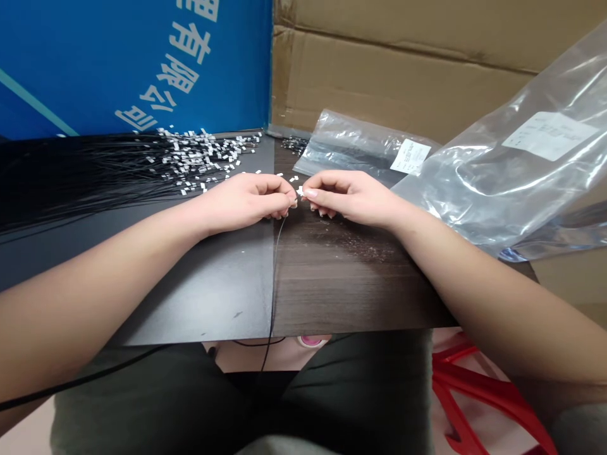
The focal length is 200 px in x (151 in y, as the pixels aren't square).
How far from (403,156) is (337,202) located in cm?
22.1

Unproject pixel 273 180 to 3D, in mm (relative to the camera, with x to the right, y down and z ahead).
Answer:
(-35, -73, 234)

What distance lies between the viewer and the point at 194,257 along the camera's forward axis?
247mm

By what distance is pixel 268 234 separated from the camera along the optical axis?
27.4cm

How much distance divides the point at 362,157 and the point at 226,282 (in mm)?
337

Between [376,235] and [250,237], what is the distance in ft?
0.600

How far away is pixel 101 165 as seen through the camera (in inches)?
11.09

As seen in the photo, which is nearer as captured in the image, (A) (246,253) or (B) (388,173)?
(A) (246,253)

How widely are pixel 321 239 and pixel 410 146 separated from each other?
0.880 ft

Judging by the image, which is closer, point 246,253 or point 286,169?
point 246,253

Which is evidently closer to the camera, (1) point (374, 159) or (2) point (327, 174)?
(2) point (327, 174)

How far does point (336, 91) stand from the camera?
0.313 metres

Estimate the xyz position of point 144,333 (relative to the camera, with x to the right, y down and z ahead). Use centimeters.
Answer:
(-15.8, 13.9, 19.3)

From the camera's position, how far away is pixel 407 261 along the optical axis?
11.21 inches

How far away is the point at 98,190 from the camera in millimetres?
288

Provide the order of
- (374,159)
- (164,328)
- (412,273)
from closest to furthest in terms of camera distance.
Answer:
(164,328), (412,273), (374,159)

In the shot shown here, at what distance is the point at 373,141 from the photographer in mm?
348

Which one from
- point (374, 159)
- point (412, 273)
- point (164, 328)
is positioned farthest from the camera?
point (374, 159)

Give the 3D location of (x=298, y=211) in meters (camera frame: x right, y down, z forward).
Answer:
(-0.008, -0.033, 0.305)

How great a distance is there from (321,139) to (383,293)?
0.334 metres

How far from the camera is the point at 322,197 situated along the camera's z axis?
0.803ft

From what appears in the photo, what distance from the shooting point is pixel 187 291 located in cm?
22.0

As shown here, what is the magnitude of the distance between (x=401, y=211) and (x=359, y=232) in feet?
0.294
